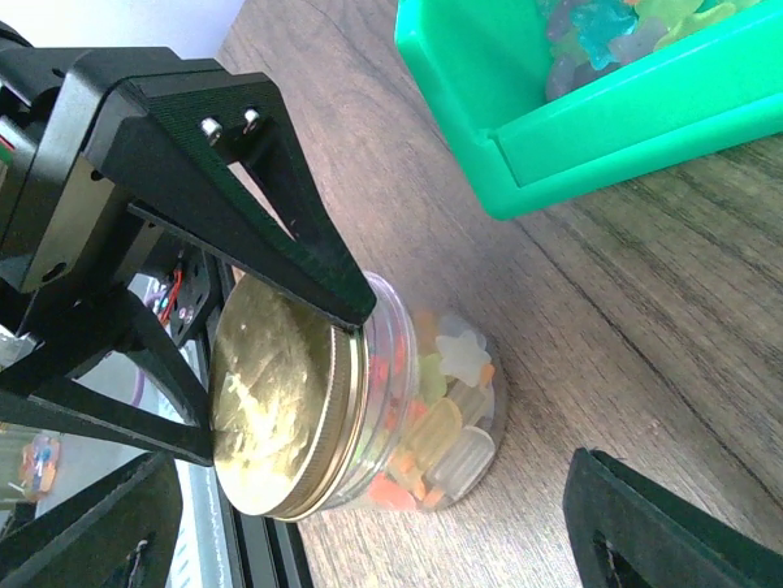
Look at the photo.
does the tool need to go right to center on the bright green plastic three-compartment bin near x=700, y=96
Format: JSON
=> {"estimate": true}
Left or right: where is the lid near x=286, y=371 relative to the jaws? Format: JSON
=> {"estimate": "left"}
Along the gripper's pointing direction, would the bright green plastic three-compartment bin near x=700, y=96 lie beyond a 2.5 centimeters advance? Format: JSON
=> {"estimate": true}
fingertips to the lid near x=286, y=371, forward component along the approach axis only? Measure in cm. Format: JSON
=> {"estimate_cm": 5.7}
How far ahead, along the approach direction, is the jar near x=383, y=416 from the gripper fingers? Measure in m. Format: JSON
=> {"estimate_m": 0.042}
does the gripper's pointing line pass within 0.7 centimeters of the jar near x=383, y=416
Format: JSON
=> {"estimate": false}
